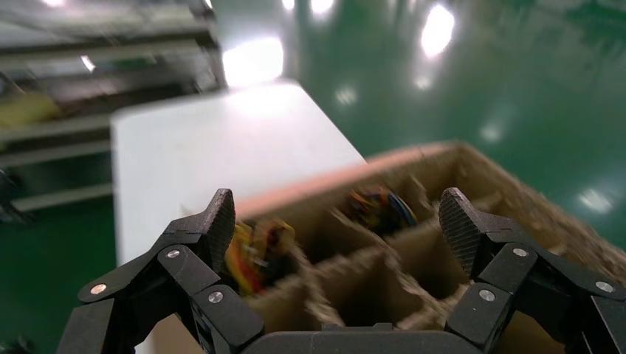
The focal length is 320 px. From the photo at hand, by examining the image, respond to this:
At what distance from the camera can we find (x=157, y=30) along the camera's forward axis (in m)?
0.935

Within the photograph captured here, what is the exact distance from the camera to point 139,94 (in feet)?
4.019

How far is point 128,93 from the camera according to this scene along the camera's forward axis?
4.035 ft

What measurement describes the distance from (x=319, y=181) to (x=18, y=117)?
3.663 feet

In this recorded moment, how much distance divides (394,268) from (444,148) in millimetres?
197

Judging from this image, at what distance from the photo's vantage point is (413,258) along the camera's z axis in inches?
16.05

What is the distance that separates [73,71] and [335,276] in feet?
4.960

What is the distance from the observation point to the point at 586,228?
1.132 feet

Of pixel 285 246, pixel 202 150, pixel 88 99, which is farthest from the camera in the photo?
pixel 88 99

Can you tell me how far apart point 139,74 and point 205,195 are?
0.933 m

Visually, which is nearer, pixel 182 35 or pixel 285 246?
pixel 285 246

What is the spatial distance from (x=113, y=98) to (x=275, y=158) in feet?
2.856

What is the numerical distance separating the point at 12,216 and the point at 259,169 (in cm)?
128.9

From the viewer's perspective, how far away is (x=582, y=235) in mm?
344

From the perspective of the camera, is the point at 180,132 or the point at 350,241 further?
the point at 180,132

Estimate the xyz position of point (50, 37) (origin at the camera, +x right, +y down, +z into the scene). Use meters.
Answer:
(-0.705, -0.382, 0.849)

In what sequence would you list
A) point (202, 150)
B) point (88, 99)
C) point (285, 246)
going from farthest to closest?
1. point (88, 99)
2. point (202, 150)
3. point (285, 246)

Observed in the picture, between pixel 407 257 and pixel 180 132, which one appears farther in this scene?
pixel 180 132

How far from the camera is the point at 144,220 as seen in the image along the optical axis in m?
0.589

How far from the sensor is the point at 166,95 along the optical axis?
1.225 m

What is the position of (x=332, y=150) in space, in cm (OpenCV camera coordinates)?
(4.0, -6.9, 74.5)

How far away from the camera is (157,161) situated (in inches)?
27.57

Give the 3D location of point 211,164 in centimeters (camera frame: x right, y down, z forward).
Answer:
(-22.5, -3.4, 69.7)
